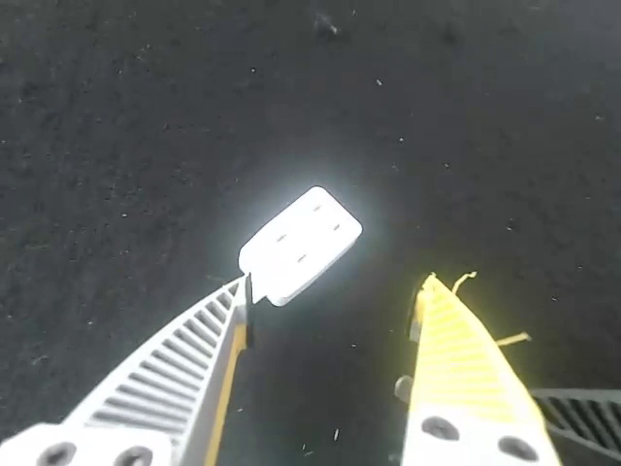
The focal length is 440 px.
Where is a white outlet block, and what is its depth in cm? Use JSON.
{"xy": [300, 243], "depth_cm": 18.2}
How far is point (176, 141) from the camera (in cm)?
22.1
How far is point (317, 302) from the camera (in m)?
0.195
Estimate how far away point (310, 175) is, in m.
0.226
